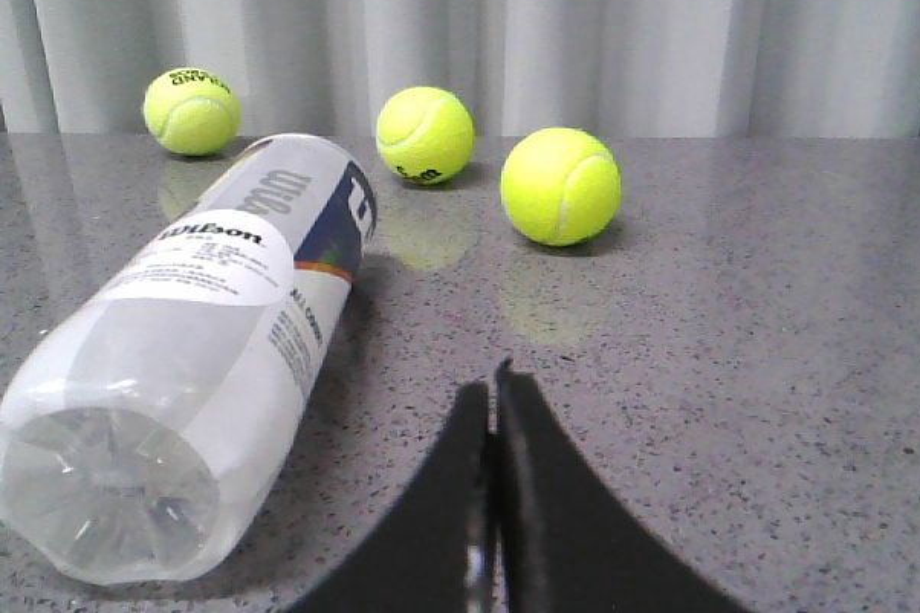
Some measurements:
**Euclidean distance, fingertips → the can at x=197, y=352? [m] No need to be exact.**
0.12

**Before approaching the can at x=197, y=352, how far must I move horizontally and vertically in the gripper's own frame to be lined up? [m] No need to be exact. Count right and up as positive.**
-0.08, -0.03

